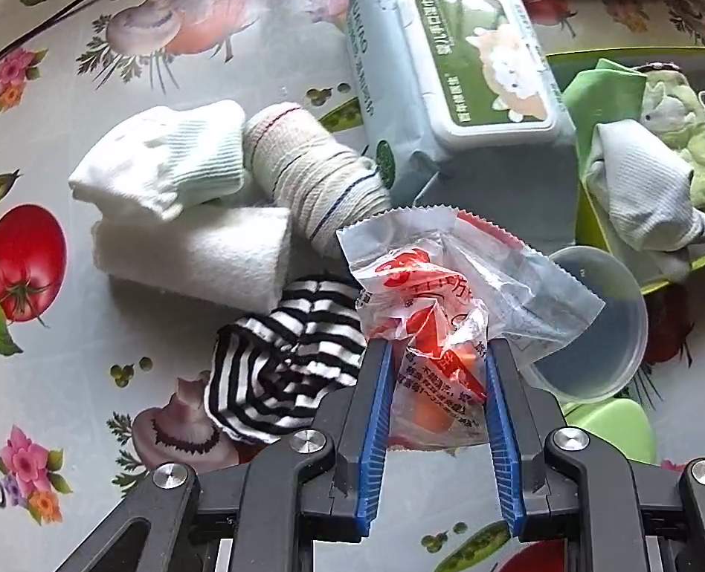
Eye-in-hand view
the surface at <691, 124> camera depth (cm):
23
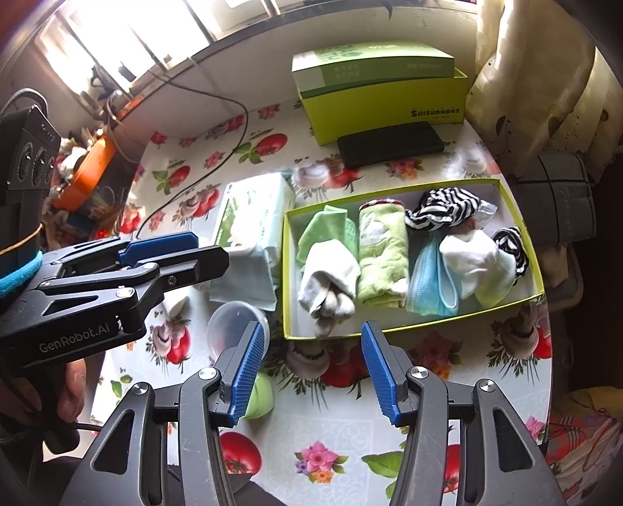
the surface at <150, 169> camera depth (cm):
48
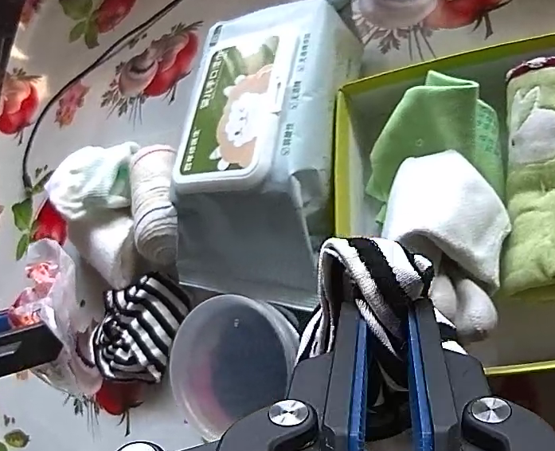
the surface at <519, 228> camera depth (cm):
19
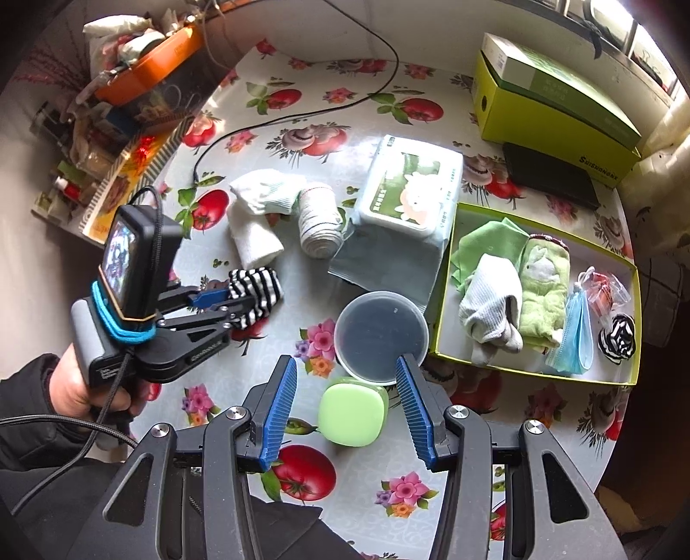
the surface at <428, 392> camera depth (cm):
9
